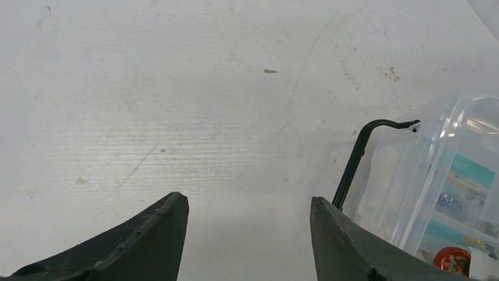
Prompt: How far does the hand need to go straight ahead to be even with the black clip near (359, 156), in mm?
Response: Approx. 148 mm.

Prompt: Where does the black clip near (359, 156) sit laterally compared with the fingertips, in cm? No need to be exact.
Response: 10 cm to the right.

